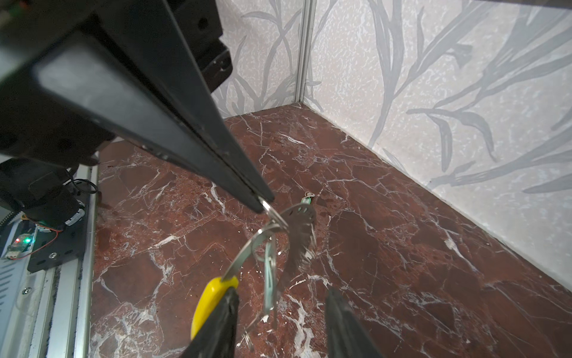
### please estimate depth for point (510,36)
From the lens, point (510,36) is about 0.361 m away.

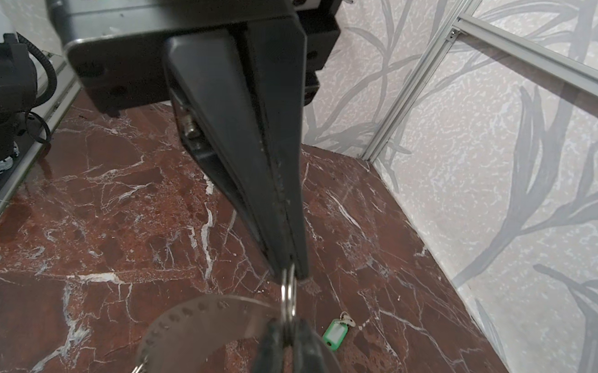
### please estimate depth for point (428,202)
From the lens, point (428,202) is about 0.745 m away.

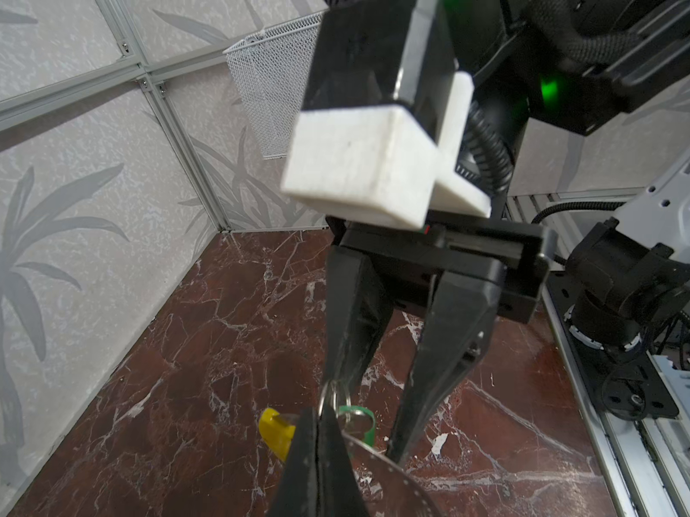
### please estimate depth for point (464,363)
From the lens, point (464,363) is about 0.136 m away.

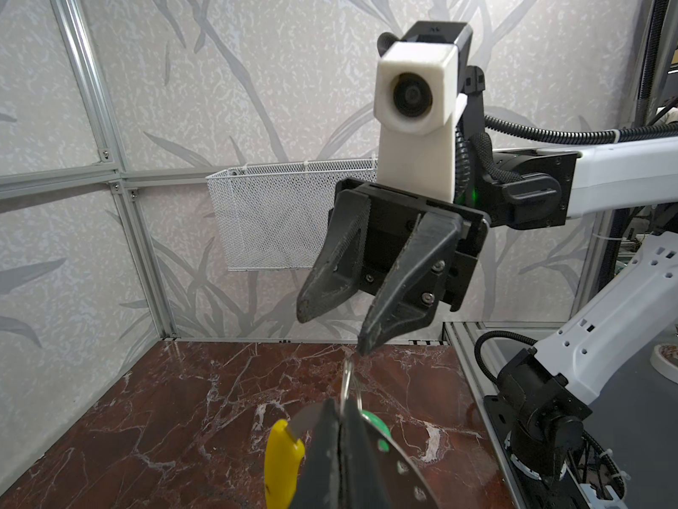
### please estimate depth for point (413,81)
From the lens, point (413,81) is about 0.130 m away.

